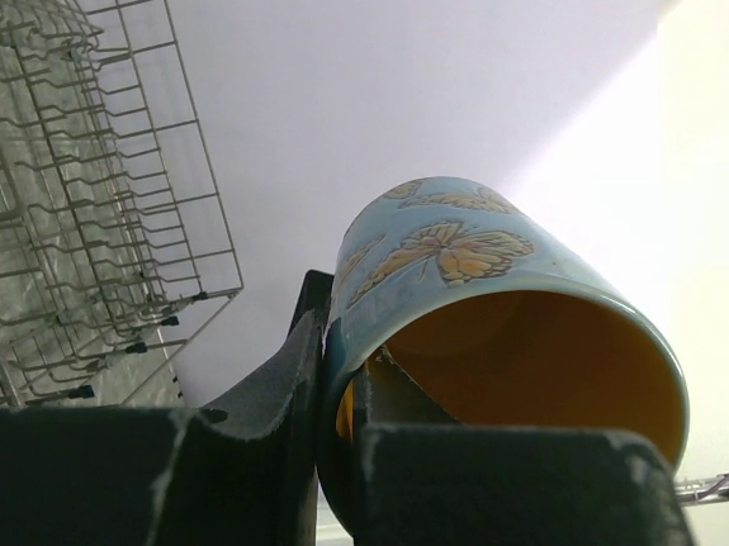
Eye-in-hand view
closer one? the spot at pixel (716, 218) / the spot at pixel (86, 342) the spot at pixel (86, 342)
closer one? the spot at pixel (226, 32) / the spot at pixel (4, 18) the spot at pixel (4, 18)
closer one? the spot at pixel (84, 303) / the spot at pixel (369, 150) the spot at pixel (84, 303)
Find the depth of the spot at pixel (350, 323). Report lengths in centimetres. 11.3cm
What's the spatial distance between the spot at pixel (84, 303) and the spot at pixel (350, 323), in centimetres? 64.0cm
